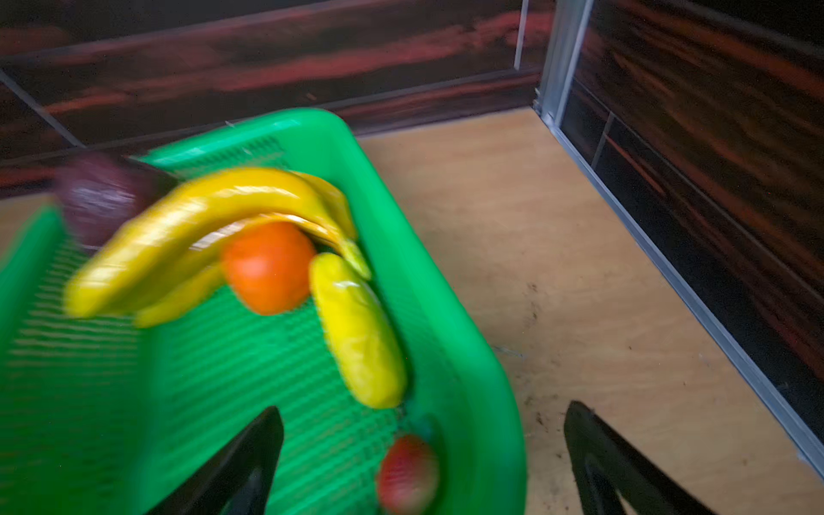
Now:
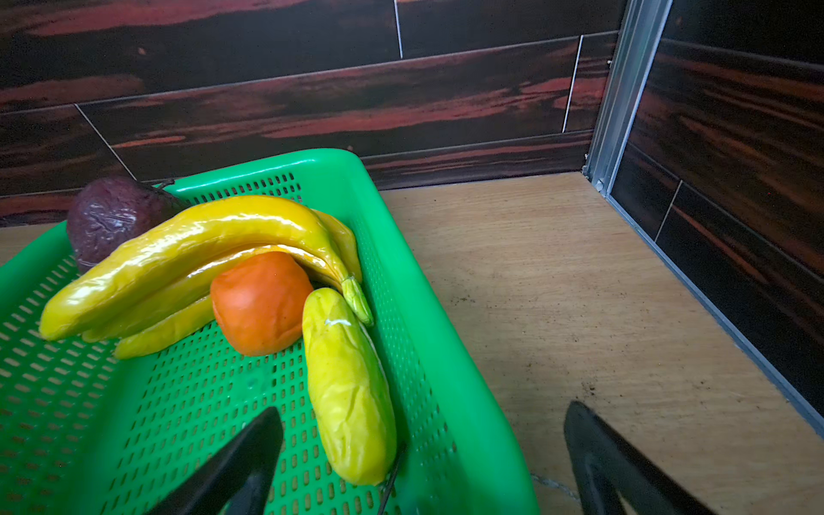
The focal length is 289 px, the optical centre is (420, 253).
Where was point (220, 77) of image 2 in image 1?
[157, 24]
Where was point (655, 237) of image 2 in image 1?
[592, 164]
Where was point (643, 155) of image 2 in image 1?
[584, 89]
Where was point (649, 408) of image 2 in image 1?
[572, 294]
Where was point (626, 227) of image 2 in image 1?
[567, 157]
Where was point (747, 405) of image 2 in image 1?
[637, 283]
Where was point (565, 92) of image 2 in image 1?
[515, 26]
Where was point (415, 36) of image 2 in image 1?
out of view
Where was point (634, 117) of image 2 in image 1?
[579, 52]
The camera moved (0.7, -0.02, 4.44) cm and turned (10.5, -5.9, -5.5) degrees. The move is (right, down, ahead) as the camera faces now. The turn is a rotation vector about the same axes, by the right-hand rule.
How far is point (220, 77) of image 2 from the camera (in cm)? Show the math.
Same point in image 1: (157, 24)
Lens distortion: small, but non-square pixels can throw off triangulation
Depth by eye: about 37.0 cm
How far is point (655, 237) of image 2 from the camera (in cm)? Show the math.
Same point in image 1: (592, 164)
Lens distortion: small
With the camera's turn undone = (592, 164) rotated by (-10.5, 5.9, 5.5) degrees = (634, 234)
Parallax in x = 634 - 655 = -21 px
Pixels from centre = 634 - 420 = 214 px
Depth = (focal length * move right - pixels from centre * move ahead) / parallax = (289 * 0.7 - 214 * 4.44) / (-21) = (202.3 - 950.16) / (-21) = -747.86 / (-21) = 35.6 cm
